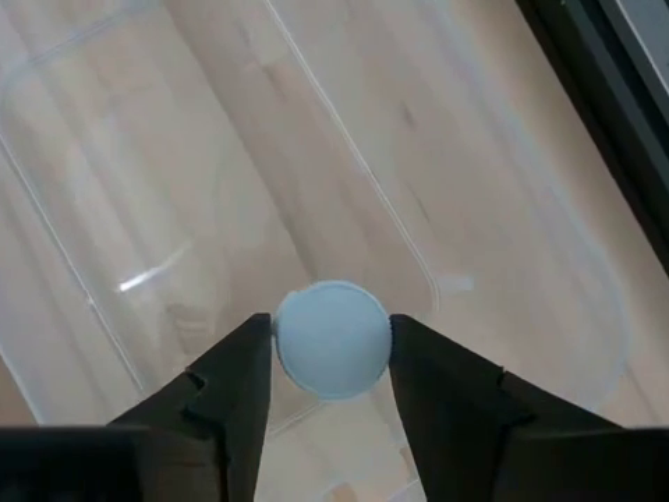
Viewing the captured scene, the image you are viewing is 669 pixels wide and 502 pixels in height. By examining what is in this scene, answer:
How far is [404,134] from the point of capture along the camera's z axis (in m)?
0.189

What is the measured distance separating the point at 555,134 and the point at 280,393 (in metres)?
0.155

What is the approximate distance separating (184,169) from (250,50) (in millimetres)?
56

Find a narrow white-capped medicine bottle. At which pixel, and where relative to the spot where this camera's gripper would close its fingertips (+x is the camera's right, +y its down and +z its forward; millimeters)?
[329,339], offset (-2, 4, 10)

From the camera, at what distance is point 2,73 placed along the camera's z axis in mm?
169

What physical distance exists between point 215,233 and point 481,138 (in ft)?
0.379

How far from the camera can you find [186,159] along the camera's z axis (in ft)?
0.577

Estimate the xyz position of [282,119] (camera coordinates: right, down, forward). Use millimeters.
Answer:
(-21, -53, 182)

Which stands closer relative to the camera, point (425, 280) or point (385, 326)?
point (385, 326)

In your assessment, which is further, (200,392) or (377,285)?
(377,285)

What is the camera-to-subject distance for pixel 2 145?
167 millimetres

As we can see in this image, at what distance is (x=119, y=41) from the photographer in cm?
17.6

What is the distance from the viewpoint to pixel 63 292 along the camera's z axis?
0.166 m

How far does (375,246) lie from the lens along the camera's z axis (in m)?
0.184

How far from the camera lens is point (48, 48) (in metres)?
0.172

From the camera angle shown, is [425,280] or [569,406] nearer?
[569,406]

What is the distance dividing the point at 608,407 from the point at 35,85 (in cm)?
26.4

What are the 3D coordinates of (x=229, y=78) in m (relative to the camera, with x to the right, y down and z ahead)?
(-0.043, -0.070, 0.181)
